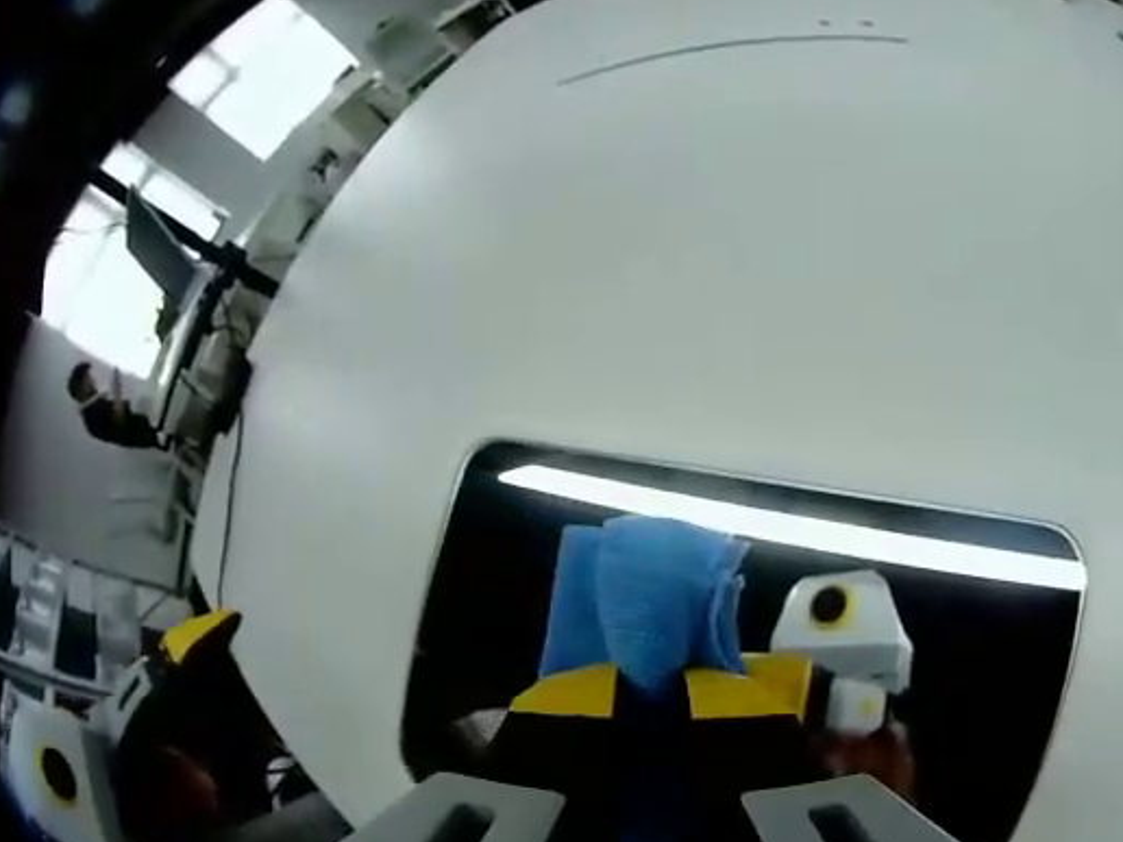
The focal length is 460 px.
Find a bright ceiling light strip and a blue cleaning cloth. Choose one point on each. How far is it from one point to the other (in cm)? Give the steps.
Bright ceiling light strip: at (852, 540), depth ≈ 11.8 cm
Blue cleaning cloth: at (649, 588), depth ≈ 10.6 cm
Offset in the image plane ≈ 5.9 cm
Depth offset = 11.8 - 10.6 = 1.2 cm
Total distance = √(offset in the image plane² + depth offset²) = √(5.9² + 1.2²) = 6.0 cm
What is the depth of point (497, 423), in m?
0.194
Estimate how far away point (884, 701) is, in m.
0.097
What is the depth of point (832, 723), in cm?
10.0
